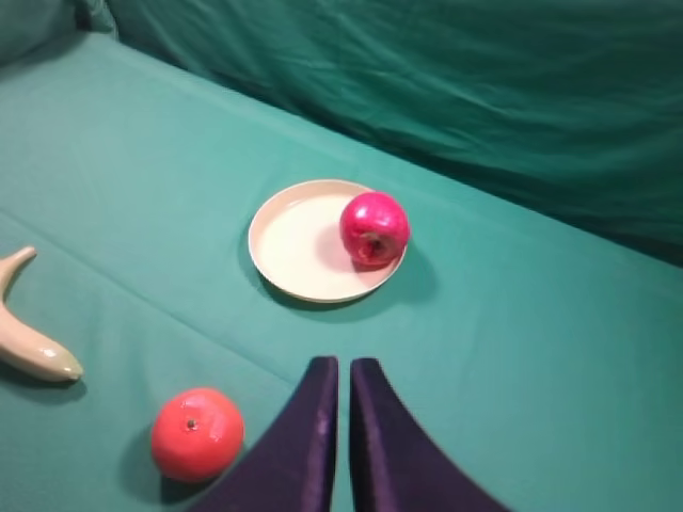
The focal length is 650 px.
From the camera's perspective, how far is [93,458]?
1.817ft

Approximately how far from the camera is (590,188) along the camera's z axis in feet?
2.569

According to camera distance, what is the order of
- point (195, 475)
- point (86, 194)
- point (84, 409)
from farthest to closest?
1. point (86, 194)
2. point (84, 409)
3. point (195, 475)

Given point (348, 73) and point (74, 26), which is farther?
point (74, 26)

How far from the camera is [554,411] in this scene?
60.3 centimetres

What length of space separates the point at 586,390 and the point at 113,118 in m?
0.674

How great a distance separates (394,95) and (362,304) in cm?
31.1

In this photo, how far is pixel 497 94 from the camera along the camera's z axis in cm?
75.9

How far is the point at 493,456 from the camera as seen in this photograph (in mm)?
570

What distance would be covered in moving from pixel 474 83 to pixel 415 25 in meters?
0.096

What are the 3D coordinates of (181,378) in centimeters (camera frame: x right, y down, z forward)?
(-13.8, 9.7, 60.9)

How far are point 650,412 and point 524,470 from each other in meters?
0.144

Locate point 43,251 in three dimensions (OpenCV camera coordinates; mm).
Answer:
(-309, -25, 706)

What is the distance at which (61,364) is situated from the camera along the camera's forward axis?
22.83 inches

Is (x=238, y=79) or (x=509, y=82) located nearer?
(x=509, y=82)

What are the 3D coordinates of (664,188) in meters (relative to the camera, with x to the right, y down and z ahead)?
(0.376, -0.097, 0.736)

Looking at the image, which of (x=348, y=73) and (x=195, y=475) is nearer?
(x=195, y=475)

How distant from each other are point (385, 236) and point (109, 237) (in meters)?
0.308

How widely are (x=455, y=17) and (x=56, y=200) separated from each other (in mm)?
500

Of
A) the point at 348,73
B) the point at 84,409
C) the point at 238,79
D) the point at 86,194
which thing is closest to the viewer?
the point at 84,409

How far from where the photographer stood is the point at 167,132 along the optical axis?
0.863 m

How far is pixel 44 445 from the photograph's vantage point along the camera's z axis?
1.837 ft

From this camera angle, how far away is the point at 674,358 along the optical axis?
0.651 metres
